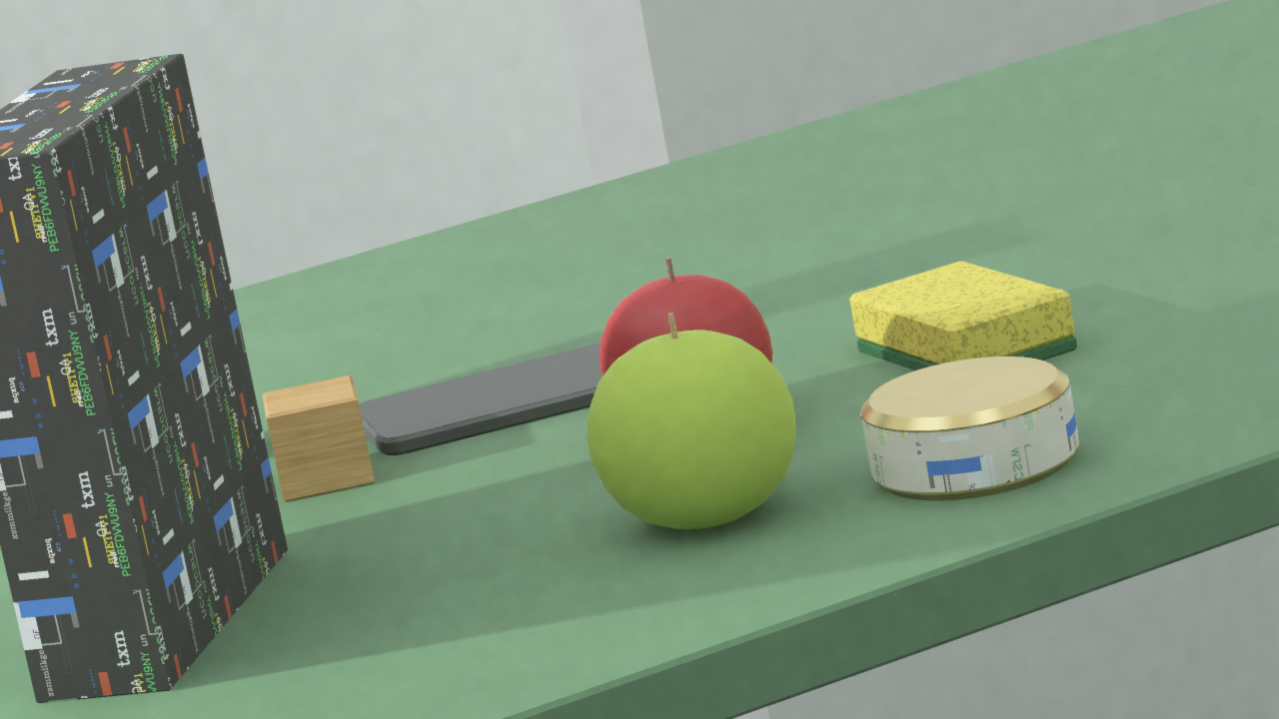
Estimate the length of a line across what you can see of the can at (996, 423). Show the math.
Real size ≈ 8.4 cm
Opposite edges: (866, 446), (1073, 411)
Size in the image = sqrt((1073 - 866)^2 + (446 - 411)^2) = 210 px
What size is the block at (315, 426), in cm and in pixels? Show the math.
Real size ≈ 5.1 cm
Opposite edges: (307, 384), (329, 492)
Size in the image = sqrt((329 - 307)^2 + (492 - 384)^2) = 110 px
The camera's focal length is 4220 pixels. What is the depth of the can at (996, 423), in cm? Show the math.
Depth = focal length * real size / size in the image = 4220 * 8.4 / 210 = 168.8 cm
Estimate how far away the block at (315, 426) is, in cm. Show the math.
Depth = focal length * real size / size in the image = 4220 * 5.1 / 110 = 195.7 cm
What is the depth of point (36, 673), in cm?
163.1
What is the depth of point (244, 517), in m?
1.72
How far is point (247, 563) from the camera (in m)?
1.72
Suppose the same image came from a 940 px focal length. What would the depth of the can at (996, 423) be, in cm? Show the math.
Depth = focal length * real size / size in the image = 940 * 8.4 / 210 = 37.6 cm
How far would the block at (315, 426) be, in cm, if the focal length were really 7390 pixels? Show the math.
Depth = focal length * real size / size in the image = 7390 * 5.1 / 110 = 342.6 cm
